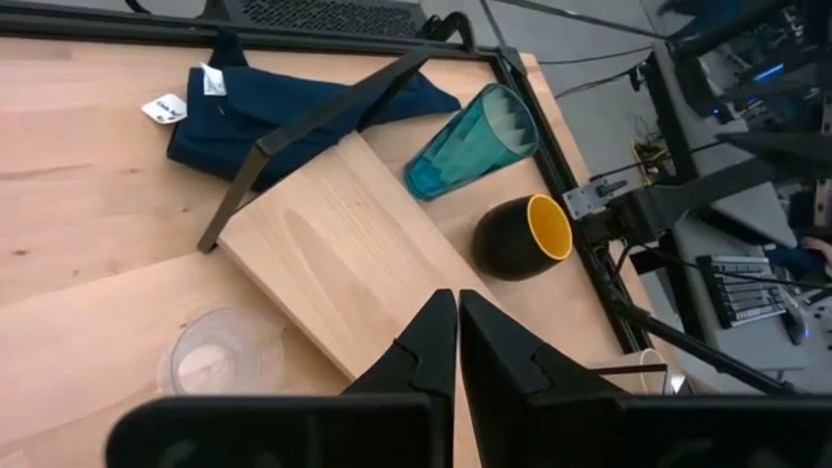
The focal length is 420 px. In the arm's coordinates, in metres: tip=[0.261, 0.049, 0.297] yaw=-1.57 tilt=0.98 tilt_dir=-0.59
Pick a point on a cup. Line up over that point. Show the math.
Cup: at (521, 245)
Spot straight below the gripper: (187, 383)
Error right in the picture ≈ 0.315 m
Error up in the picture ≈ 0.170 m
Picture right, in the arm's axes = (cos(yaw), sin(yaw)) = (cos(-1.57), sin(-1.57)) = (0.001, -1.000)
Picture up, in the arm's axes = (-sin(yaw), cos(yaw)) = (1.000, 0.001)
Move = error right × picture right + error up × picture up = 0.315 × (0.001, -1.000) + 0.170 × (1.000, 0.001) = (0.170, -0.315) m
Target = tip + move = (0.261, 0.049) + (0.170, -0.315) = (0.431, -0.266) m
Length of the move = √(0.170² + (-0.315)²) = 0.358 m
Lined up before moving (within 0.02 m)? 0.358 ≥ 0.02, so no
